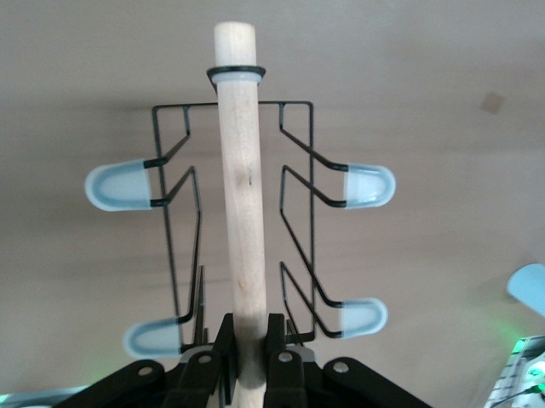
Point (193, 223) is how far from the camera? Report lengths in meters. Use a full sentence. Point (193, 223) appears at a camera distance of 0.441 meters.
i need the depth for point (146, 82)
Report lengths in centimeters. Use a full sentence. The depth of point (146, 82) is 35.7 centimeters.
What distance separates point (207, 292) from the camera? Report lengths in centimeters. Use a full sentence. Point (207, 292) appears at a camera distance of 49.4 centimeters.
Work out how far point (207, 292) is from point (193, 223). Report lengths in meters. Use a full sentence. The Euclidean distance from point (207, 292) to point (193, 223) measures 0.119 meters.
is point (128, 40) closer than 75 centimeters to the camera yes
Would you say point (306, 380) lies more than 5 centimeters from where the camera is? yes
